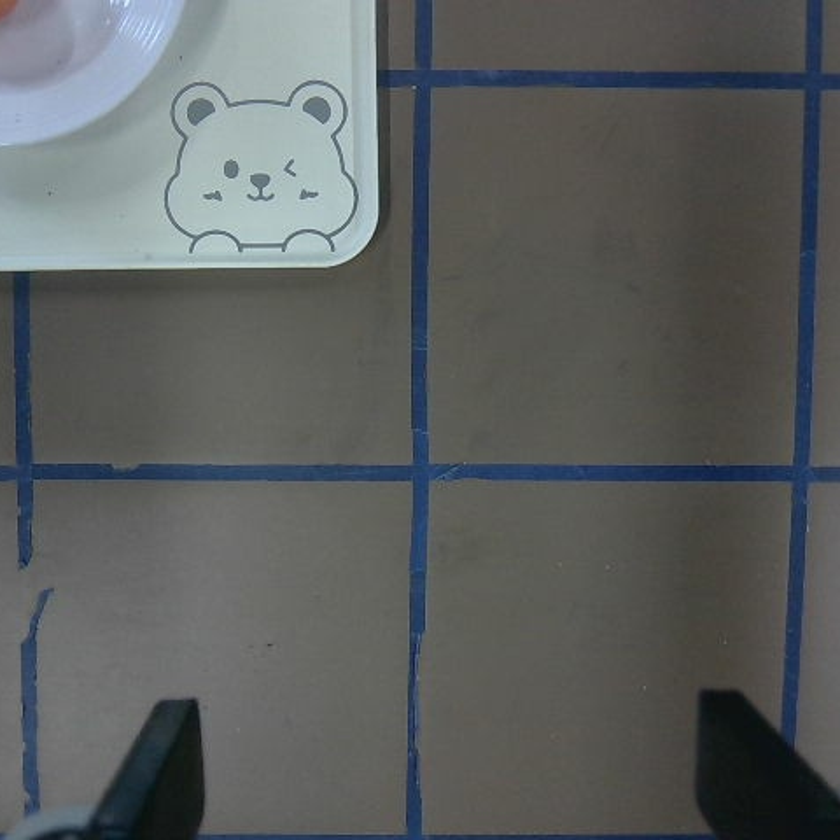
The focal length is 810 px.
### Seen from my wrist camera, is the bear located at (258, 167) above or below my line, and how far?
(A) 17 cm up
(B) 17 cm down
(A) 17 cm up

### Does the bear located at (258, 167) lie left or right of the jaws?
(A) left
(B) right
(A) left

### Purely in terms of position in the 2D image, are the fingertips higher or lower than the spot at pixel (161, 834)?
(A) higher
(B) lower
(A) higher

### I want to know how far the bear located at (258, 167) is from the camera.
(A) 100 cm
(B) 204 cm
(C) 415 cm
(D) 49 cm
(D) 49 cm

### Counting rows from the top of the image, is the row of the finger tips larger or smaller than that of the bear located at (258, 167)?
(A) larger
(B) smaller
(A) larger

